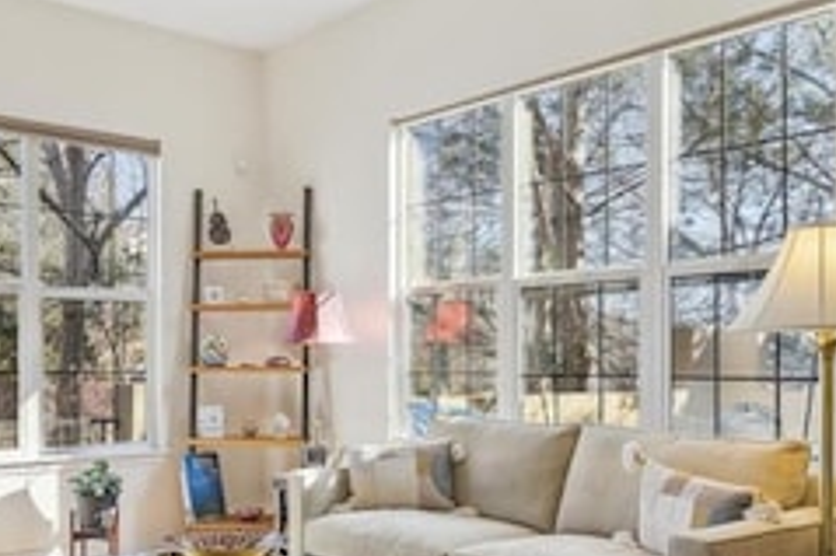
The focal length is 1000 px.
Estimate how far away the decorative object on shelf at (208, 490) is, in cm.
524.2
